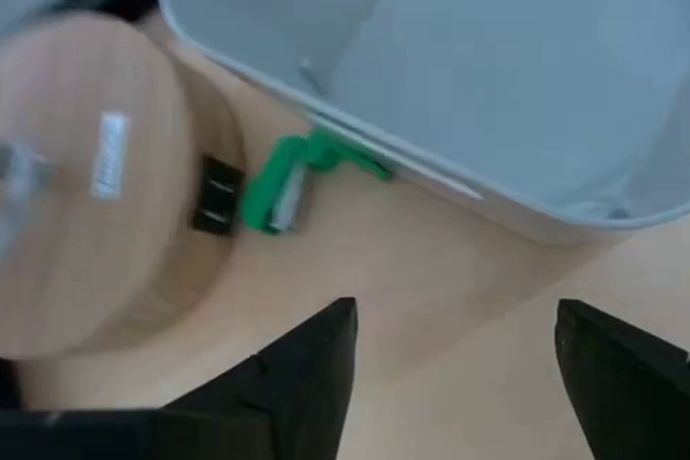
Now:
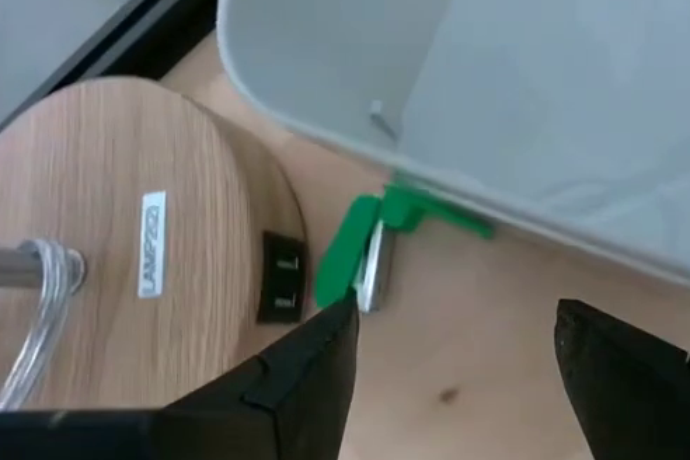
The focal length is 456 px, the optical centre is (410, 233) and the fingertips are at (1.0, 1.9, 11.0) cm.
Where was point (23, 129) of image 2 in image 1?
[7, 52]
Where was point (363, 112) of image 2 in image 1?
[294, 64]
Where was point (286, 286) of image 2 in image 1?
[220, 204]
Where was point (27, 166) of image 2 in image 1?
[10, 84]
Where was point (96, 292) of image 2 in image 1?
[57, 190]
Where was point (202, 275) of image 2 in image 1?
[148, 184]
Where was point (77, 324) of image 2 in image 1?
[40, 214]
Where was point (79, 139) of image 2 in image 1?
[56, 66]
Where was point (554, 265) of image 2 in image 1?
[440, 208]
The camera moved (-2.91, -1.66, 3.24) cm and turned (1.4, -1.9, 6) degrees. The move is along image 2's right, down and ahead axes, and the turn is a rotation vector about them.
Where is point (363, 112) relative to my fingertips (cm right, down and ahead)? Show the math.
Same point in image 1: (294, 64)
Lens distortion: small
Without the rotation = (294, 64) rotated by (-1.4, 1.9, -6) degrees = (295, 90)
Shift in x = 295 - 363 = -68 px
Pixels from centre = 295 - 410 = -115 px
Depth = (focal length · move right - pixels from centre · move ahead) / shift = (456 · (-2.91) - (-115) · 3.24) / (-68) = (-1326.96 - (-372.6)) / (-68) = -954.36 / (-68) = 14.0 cm
Right of the camera = (x - centre x) · depth / focal length = (363 - 410) · 14.0 / 456 = -1.4 cm
Down from the camera = (y - centre y) · depth / focal length = (112 - 233) · 14.0 / 456 = -3.7 cm
Offset = (right, down, depth) - fingertips = (-1.4, -3.7, 14.0) - (1.0, 1.9, 11.0) = (-2.4, -5.6, 3.0) cm
Between the fingers? no
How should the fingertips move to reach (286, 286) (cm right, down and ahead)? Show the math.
Same point in image 1: (220, 204)
Lens distortion: small
Without the rotation = (220, 204) rotated by (-1.4, 1.9, -6) degrees = (236, 234)
Shift in y = 234 - 286 = -52 px
Pixels from centre = 234 - 233 = 1 px
Depth = (focal length · move down - pixels from centre · move ahead) / shift = (456 · (-1.66) - 1 · 3.24) / (-52) = (-756.96 - 3.24) / (-52) = -760.2 / (-52) = 14.6 cm
Right of the camera = (x - centre x) · depth / focal length = (286 - 410) · 14.6 / 456 = -4.0 cm
Down from the camera = (y - centre y) · depth / focal length = (286 - 233) · 14.6 / 456 = 1.7 cm
Offset = (right, down, depth) - fingertips = (-4.0, 1.7, 14.6) - (1.0, 1.9, 11.0) = (-5.0, -0.2, 3.6) cm
Between the fingers? no
